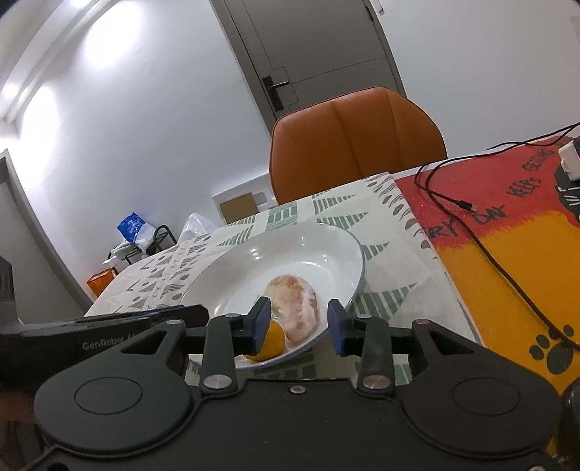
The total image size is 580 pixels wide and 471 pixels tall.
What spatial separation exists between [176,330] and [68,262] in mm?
3050

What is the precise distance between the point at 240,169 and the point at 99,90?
133.0 cm

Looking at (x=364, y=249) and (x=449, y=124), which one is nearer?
(x=364, y=249)

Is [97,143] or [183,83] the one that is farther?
[97,143]

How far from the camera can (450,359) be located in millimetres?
59

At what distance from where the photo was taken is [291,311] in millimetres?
235

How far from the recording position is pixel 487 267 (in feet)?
0.687

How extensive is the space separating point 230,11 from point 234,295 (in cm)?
174.1

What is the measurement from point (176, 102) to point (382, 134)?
143.9cm

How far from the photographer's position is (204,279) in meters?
0.319

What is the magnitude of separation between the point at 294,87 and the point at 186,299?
4.970ft

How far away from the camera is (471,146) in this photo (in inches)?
37.18

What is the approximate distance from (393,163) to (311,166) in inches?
8.93

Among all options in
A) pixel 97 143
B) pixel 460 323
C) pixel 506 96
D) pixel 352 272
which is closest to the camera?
pixel 460 323

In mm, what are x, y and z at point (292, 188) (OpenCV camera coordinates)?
(-14, -127, 668)

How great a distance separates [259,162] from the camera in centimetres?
168.3

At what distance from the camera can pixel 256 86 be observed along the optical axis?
1.443 metres

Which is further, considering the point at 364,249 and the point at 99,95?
the point at 99,95

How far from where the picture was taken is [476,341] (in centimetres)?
14.2

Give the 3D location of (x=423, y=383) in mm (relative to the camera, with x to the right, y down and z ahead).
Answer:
(29, 34, 52)

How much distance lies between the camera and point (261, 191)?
5.742 feet

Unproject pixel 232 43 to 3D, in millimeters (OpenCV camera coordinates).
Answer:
(-397, -1193, 1299)

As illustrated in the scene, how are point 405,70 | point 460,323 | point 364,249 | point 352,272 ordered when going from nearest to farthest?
point 460,323 < point 352,272 < point 364,249 < point 405,70
